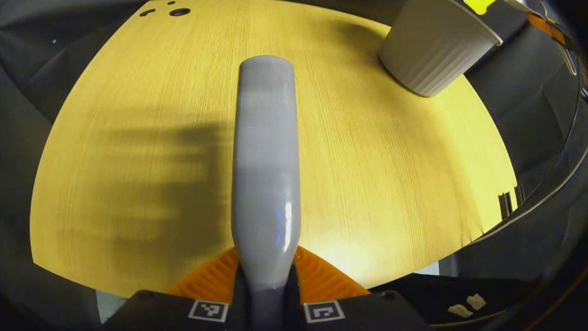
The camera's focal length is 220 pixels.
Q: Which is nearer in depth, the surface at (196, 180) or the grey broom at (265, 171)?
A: the grey broom at (265, 171)
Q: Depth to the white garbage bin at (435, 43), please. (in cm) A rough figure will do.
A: 29 centimeters
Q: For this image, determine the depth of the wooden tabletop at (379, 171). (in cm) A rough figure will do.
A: 31 centimeters
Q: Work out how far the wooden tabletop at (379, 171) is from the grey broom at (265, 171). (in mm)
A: 244 millimeters
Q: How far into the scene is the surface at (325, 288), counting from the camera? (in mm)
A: 93 millimeters
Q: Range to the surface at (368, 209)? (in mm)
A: 281 millimeters
